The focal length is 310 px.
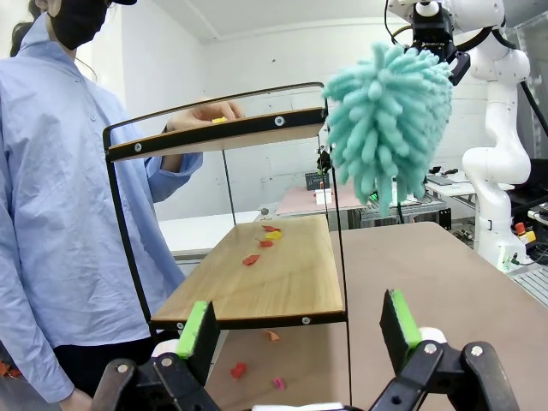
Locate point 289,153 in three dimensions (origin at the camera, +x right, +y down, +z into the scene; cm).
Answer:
(18.3, -65.4, 354.8)

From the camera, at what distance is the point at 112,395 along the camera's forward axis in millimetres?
77

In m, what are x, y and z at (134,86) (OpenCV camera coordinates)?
(-1.001, -0.892, 1.954)

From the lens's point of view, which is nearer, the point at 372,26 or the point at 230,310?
the point at 230,310

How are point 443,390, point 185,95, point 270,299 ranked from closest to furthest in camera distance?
point 443,390 < point 270,299 < point 185,95

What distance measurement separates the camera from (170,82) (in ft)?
8.31

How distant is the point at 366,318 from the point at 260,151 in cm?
318.8

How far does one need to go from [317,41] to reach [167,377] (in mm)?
3811

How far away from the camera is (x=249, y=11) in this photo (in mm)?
2751

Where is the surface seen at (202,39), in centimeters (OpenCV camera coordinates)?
(-86.5, -206.0, 329.5)

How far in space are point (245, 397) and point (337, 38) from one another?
12.273 ft

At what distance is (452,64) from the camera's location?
40.0 centimetres

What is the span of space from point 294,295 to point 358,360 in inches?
7.71

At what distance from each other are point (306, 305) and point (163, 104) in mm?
2503

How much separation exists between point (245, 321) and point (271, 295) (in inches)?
1.90

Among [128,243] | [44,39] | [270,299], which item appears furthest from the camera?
[44,39]

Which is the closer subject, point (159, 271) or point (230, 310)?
point (230, 310)

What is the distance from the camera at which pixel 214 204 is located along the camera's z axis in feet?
10.63

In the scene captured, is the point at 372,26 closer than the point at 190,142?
No

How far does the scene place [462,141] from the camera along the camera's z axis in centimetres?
331.7

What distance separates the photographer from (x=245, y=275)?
1.272 feet

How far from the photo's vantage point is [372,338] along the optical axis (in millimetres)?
458

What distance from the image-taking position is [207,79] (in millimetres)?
3463
